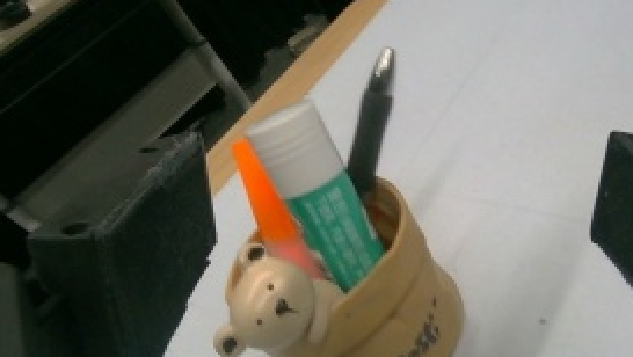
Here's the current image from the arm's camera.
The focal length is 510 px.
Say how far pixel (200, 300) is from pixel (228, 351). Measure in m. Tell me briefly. Roughly 0.175m in a straight line.
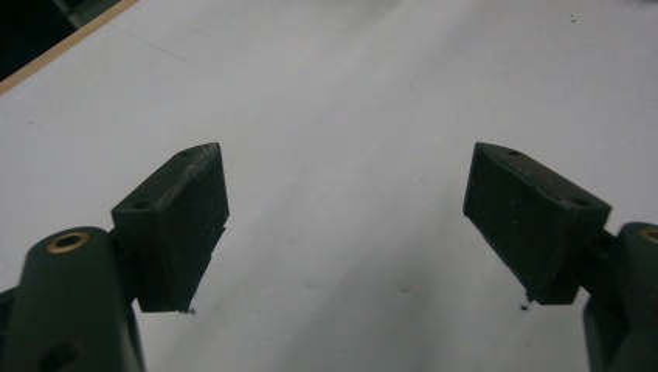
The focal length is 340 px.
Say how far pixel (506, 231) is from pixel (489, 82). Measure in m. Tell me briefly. Roughly 0.104m in a straight line.
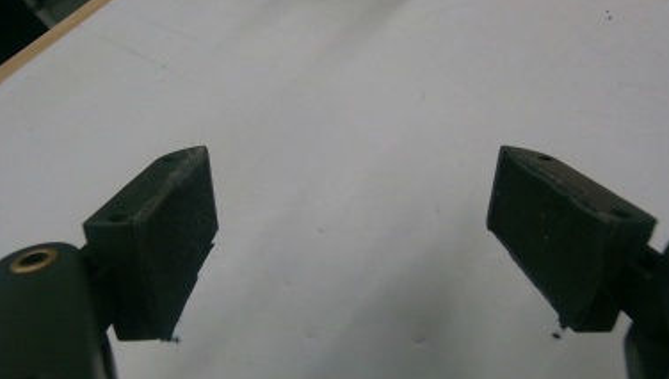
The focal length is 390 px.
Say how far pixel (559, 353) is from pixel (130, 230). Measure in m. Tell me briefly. Roughly 0.115m in a straight line.
